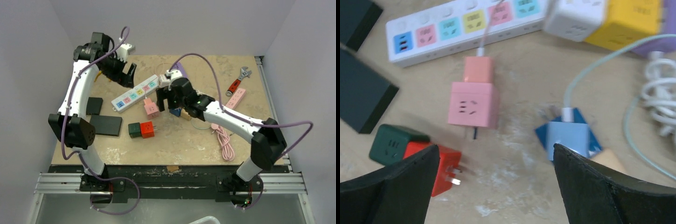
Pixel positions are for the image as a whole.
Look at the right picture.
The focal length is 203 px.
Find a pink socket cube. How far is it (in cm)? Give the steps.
Position in the image: (473, 105)
Edge pixels: (472, 126), (476, 83)
Apparent span = √((476 − 472)² + (126 − 83)²) = 43 px
Real span ≈ 5.8 cm
Depth = focal length × real span ÷ apparent span = 203 × 5.8 ÷ 43 = 27.4 cm
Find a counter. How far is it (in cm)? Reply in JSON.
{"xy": [520, 196], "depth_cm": 29.7}
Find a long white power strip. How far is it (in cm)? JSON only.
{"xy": [464, 23], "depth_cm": 32.1}
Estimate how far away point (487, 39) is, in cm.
32.2
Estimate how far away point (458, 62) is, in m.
0.347
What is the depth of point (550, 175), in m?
0.293
